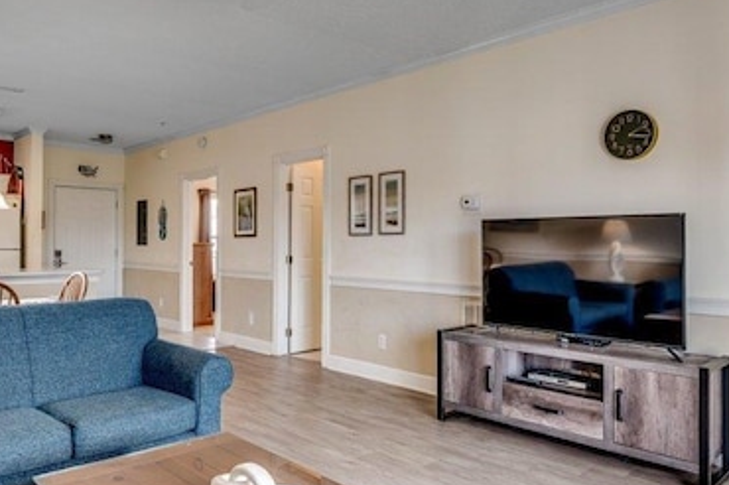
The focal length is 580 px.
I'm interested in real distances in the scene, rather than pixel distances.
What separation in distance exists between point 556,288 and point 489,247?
575 mm

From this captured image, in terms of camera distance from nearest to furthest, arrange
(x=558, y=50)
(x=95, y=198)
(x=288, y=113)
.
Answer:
(x=558, y=50)
(x=288, y=113)
(x=95, y=198)

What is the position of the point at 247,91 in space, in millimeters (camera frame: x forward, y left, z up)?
(5633, 1151, 1470)

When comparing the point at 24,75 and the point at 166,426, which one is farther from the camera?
the point at 24,75

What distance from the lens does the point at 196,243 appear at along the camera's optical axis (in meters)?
8.43

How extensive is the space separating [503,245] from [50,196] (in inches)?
267

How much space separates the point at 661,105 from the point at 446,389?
2.18 metres

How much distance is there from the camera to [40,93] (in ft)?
18.5

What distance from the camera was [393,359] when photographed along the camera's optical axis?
4.98 metres

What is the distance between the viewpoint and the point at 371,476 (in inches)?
119

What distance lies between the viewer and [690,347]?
10.9 feet

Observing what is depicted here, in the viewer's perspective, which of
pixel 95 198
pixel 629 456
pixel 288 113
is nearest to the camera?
pixel 629 456

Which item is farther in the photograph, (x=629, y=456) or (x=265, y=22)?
(x=265, y=22)

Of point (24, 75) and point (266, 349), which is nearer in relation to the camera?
point (24, 75)

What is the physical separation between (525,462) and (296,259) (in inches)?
139

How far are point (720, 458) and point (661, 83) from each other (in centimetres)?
207

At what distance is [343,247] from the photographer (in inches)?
215

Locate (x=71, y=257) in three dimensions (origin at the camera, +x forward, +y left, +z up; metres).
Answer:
(8.25, 4.22, -0.21)

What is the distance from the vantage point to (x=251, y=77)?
518 cm

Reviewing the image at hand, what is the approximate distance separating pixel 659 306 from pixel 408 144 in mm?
2373

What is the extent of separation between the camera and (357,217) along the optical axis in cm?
530

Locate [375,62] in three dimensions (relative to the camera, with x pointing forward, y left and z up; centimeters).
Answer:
(477, -8, 148)

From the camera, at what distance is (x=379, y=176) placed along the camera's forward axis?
5.07 metres
